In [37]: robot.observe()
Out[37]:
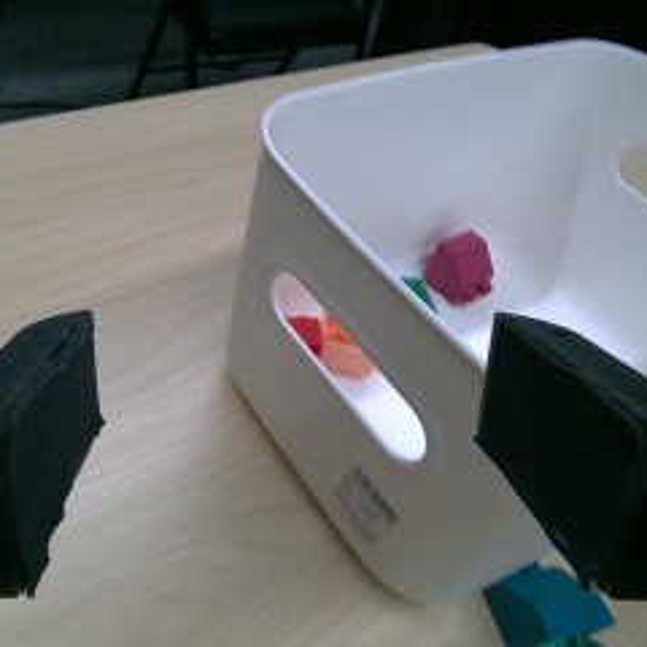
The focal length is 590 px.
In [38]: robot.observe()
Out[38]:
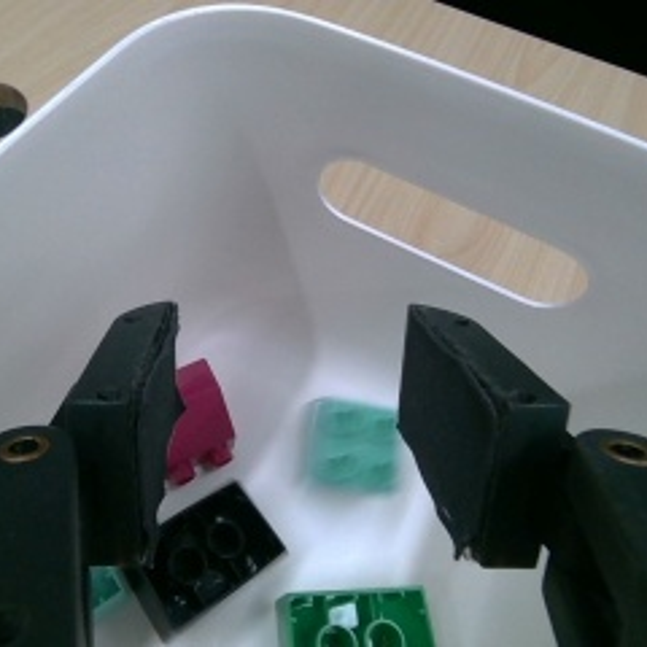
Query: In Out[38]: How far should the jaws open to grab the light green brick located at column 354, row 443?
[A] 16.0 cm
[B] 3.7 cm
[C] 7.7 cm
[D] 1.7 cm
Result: B
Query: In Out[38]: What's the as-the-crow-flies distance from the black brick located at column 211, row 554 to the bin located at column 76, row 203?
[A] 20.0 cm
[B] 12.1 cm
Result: B
